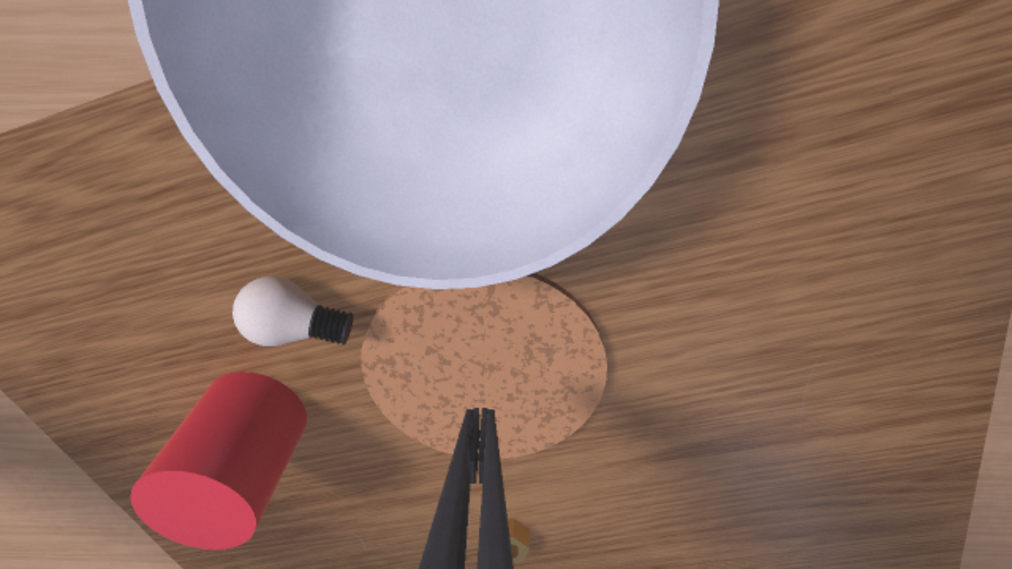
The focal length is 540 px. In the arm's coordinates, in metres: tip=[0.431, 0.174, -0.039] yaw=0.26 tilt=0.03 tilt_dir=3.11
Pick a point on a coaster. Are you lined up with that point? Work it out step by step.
Coaster: pixel (486, 362)
Going straight down, the gripper lands at: (489, 341)
Error right in the picture ≈ -0.001 m
Error up in the picture ≈ -0.010 m
Picture right, in the arm's axes = (cos(yaw), sin(yaw)) = (cos(0.26), sin(0.26)) = (0.966, 0.257)
Picture up, in the arm's axes = (-sin(yaw), cos(yaw)) = (-0.257, 0.966)
Move = error right × picture right + error up × picture up = -0.001 × (0.966, 0.257) + (-0.010) × (-0.257, 0.966) = (0.002, -0.010) m
Target = tip + move = (0.431, 0.174) + (0.002, -0.010) = (0.433, 0.164) m
Distance to move = √(0.002² + (-0.010)²) = 0.010 m
Lined up (within 0.02 m)? 0.010 < 0.02, so yes
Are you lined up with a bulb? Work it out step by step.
Bulb: pixel (286, 315)
Going straight down, the gripper lands at: (489, 341)
Error right in the picture ≈ -0.064 m
Error up in the picture ≈ 0.021 m
Picture right, in the arm's axes = (cos(yaw), sin(yaw)) = (cos(0.26), sin(0.26)) = (0.966, 0.257)
Picture up, in the arm's axes = (-sin(yaw), cos(yaw)) = (-0.257, 0.966)
Move = error right × picture right + error up × picture up = -0.064 × (0.966, 0.257) + 0.021 × (-0.257, 0.966) = (-0.067, 0.004) m
Target = tip + move = (0.431, 0.174) + (-0.067, 0.004) = (0.364, 0.178) m
Distance to move = √((-0.067)² + 0.004²) = 0.067 m
Lined up (within 0.02 m)? 0.067 ≥ 0.02, so no
